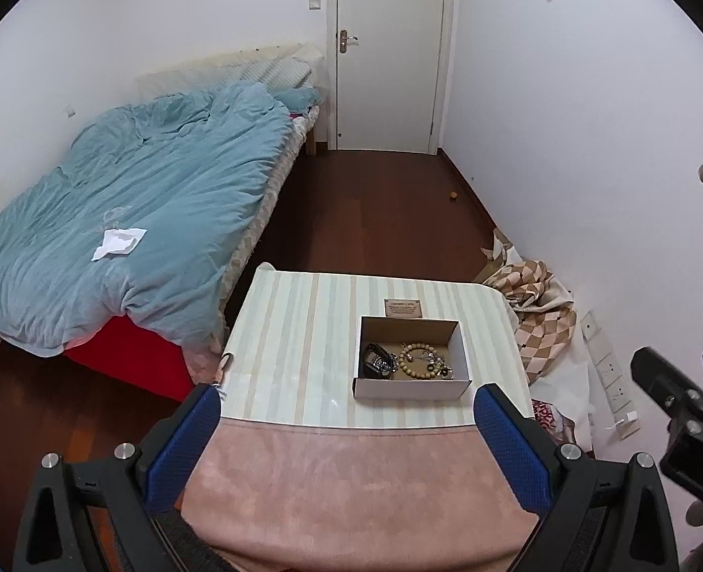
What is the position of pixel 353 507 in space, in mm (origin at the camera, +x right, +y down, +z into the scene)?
(5, 312, 356)

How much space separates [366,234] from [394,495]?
4.397 feet

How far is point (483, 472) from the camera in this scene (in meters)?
0.387

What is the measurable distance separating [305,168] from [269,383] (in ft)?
6.450

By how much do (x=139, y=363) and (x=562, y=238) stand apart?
1.434m

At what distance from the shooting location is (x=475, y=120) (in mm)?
1666

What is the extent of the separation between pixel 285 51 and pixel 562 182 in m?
1.998

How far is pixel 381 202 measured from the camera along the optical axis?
1.826m

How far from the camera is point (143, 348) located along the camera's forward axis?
0.582 meters

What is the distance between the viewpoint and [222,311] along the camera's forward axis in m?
0.676

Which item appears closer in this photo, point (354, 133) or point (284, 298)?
point (284, 298)

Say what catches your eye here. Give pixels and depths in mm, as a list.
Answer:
- table [293,336]: 571 mm

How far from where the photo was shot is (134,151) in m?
1.227

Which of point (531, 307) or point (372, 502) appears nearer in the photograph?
point (372, 502)

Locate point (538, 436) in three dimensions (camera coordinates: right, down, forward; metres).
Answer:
(0.055, 0.044, 0.071)

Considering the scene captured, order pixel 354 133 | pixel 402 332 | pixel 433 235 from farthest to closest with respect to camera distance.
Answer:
pixel 354 133
pixel 433 235
pixel 402 332

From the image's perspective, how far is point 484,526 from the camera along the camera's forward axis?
0.322 m

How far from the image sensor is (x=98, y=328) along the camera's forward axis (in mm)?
483
